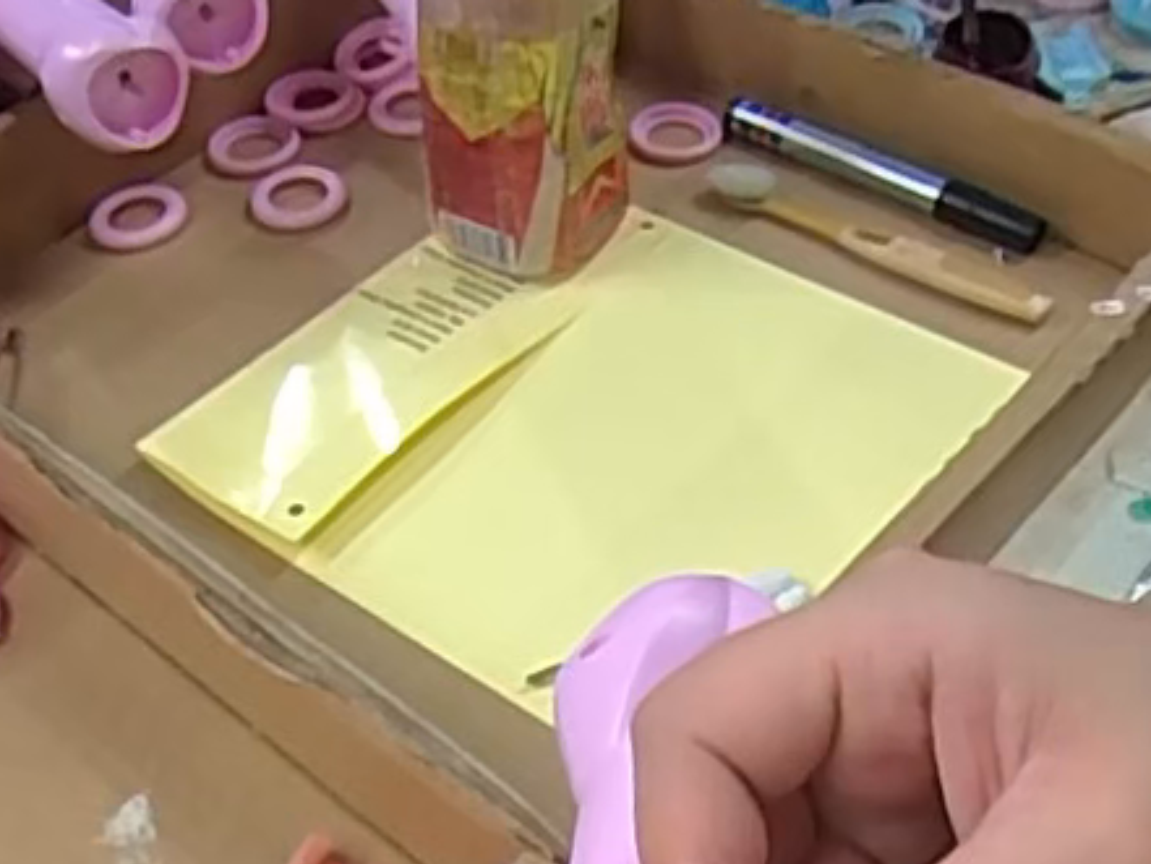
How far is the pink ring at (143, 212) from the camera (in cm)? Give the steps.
Edges: (86, 227), (188, 207)
Physical size across the line of sight ≈ 4.1 cm
Apparent size = √((188 − 86)² + (227 − 207)²) = 104 px
Focal length ≈ 1540 px
Distance = focal length × physical size / apparent size = 1540 × 4.1 / 104 = 60.7 cm
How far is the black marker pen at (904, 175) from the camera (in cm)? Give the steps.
Edges: (725, 110), (1043, 239)
Physical size across the line of sight ≈ 13.3 cm
Apparent size = √((1043 − 725)² + (239 − 110)²) = 343 px
Distance = focal length × physical size / apparent size = 1540 × 13.3 / 343 = 59.7 cm
